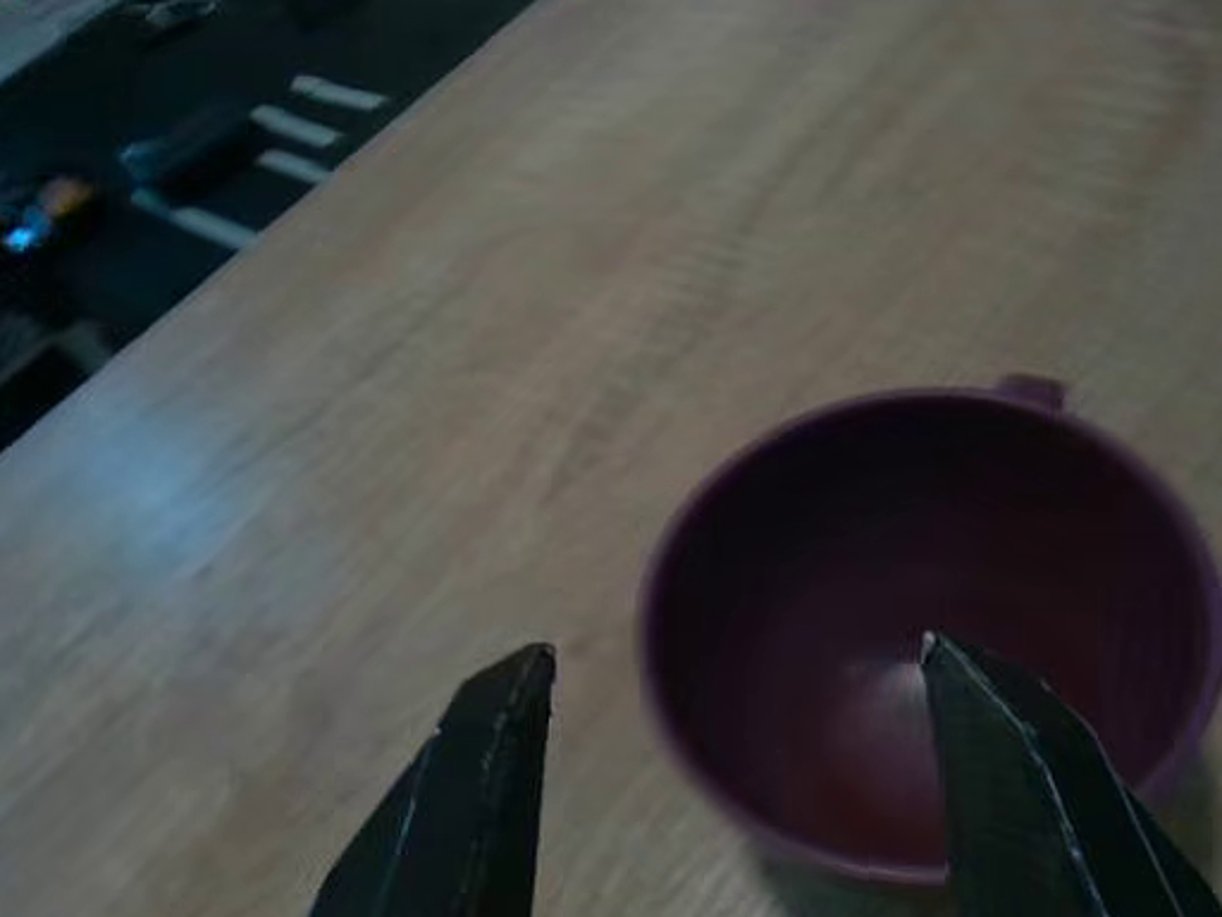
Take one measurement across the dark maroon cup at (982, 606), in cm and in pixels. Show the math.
True size ~ 10.8 cm
Edges: (661, 730), (1194, 525)
Size in the image = sqrt((1194 - 661)**2 + (730 - 525)**2) = 571 px
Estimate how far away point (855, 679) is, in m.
0.23
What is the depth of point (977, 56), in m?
0.37
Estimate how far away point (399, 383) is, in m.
0.35
